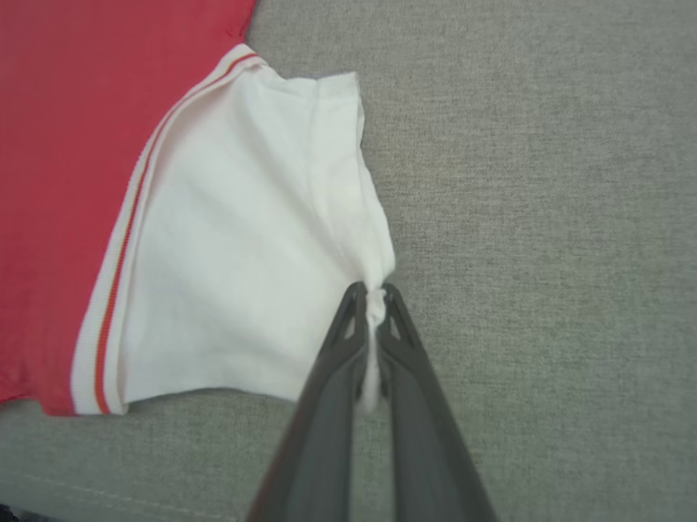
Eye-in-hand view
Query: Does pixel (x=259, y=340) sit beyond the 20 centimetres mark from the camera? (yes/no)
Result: No.
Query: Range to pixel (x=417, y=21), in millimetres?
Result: 167 millimetres.
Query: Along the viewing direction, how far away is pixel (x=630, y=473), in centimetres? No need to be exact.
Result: Depth: 10 centimetres.
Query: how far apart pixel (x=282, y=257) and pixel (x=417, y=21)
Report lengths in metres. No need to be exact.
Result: My estimate is 0.13 metres.
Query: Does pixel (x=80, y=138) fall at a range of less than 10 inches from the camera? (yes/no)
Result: Yes.
